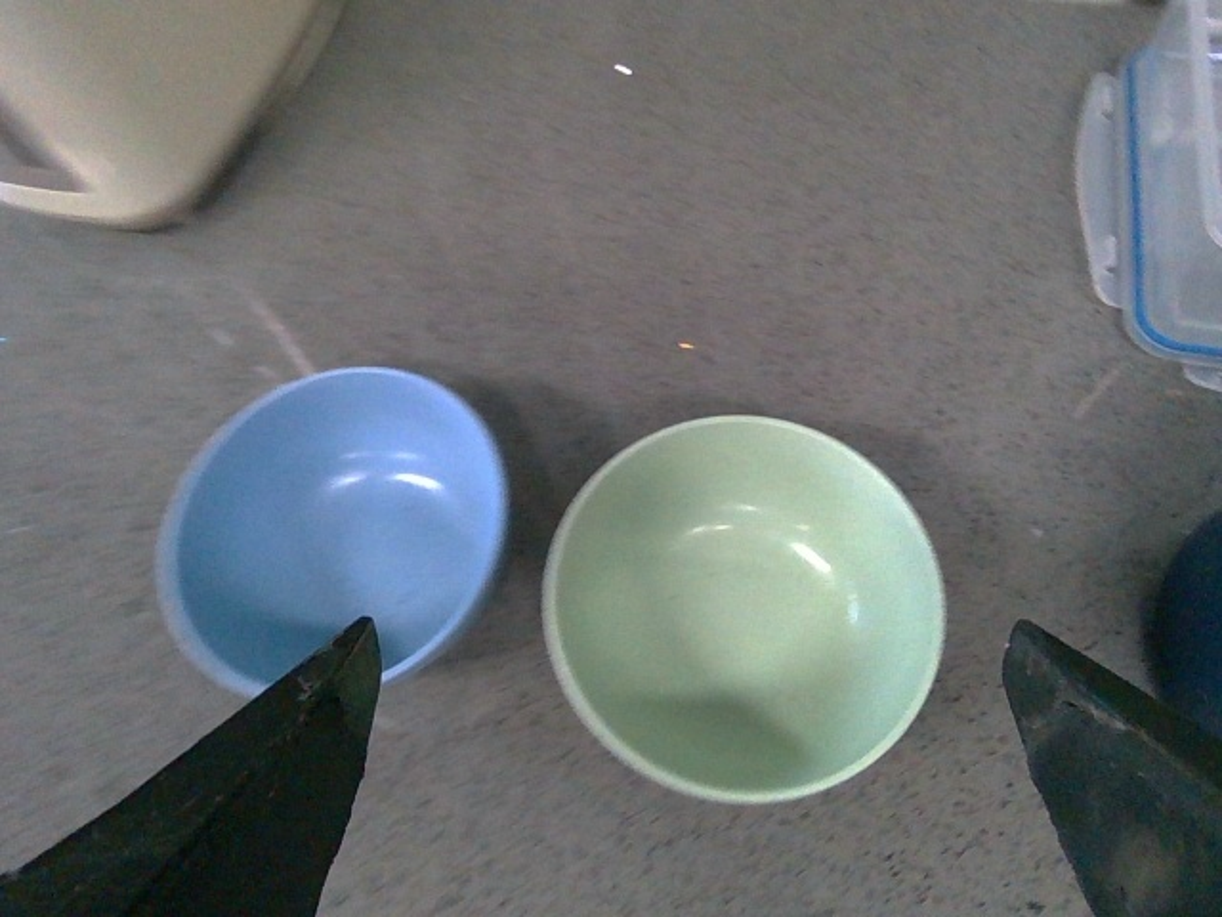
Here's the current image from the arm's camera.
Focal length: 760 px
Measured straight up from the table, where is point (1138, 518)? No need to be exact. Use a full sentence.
Relative to the table, the height of point (1138, 518) is 0 millimetres.
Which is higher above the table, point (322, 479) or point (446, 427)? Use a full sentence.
The one that's higher is point (446, 427).
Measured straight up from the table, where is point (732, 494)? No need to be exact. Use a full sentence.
Relative to the table, the height of point (732, 494) is 25 millimetres.
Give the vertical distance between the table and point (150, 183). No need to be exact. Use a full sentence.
Measured up from the table, point (150, 183) is at 36 millimetres.
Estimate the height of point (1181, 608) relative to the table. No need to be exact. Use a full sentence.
Relative to the table, the height of point (1181, 608) is 19 millimetres.
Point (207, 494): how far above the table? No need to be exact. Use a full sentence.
Measured up from the table, point (207, 494) is at 53 millimetres.
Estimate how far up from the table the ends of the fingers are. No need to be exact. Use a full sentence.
The tool tip's height over the table is 213 millimetres.
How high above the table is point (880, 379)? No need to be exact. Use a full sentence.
Measured up from the table, point (880, 379) is at 0 millimetres.
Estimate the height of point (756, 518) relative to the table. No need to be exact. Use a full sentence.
Measured up from the table, point (756, 518) is at 16 millimetres.
